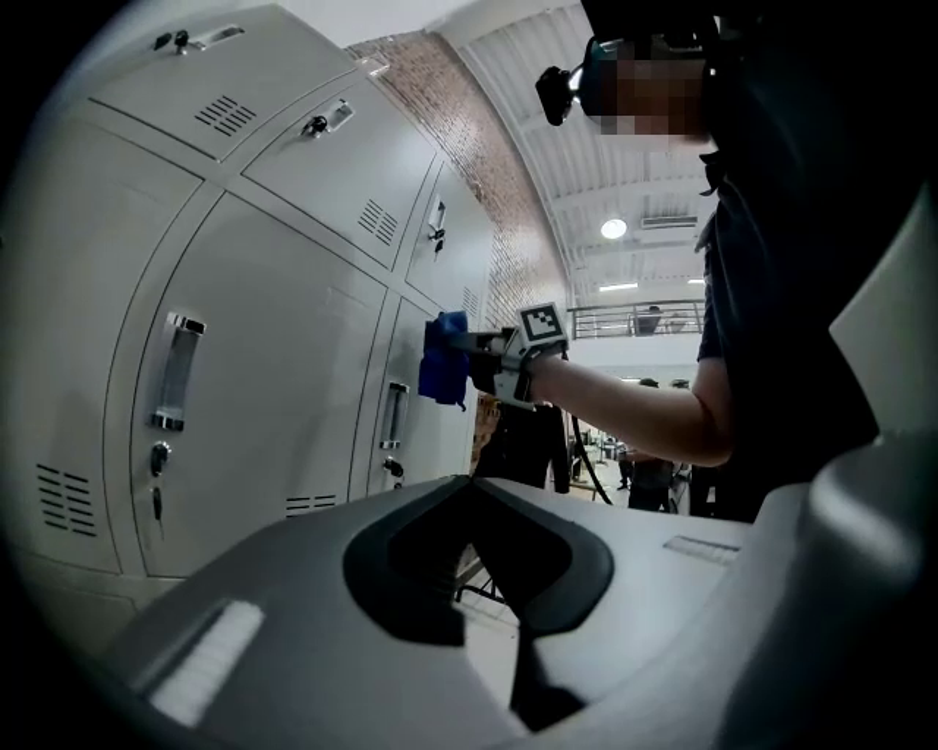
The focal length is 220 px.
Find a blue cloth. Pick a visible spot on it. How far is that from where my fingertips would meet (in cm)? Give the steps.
Where the fingertips would meet: at (484, 474), depth ≈ 11.0 cm
Blue cloth: at (444, 365), depth ≈ 36.0 cm
Ahead = object depth − fingertip depth = 36.0 − 11.0 = 25.0 cm
Right of the fingertips ≈ -4.9 cm
Down from the fingertips ≈ -6.5 cm
Distance = √(ahead² + right² + down²) = √(25.0² + (-4.9)² + (-6.5)²) = 26.3 cm
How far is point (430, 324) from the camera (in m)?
0.355
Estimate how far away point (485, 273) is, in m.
0.652
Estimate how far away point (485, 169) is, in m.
1.794
